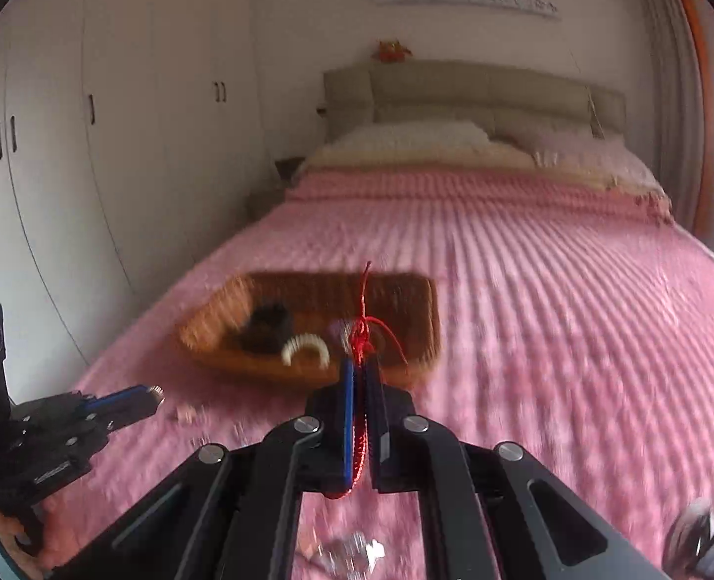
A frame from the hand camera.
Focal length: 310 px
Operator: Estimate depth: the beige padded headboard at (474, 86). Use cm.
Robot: 129.3 centimeters from the camera.
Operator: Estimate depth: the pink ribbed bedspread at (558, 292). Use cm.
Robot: 41.8 centimeters from the camera.
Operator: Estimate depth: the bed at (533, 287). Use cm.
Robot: 44.0 centimeters from the camera.
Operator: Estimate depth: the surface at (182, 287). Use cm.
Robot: 54.9 centimeters from the camera.
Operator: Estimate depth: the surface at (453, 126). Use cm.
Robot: 111.8 centimeters from the camera.
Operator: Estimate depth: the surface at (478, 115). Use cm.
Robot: 135.3 centimeters from the camera.
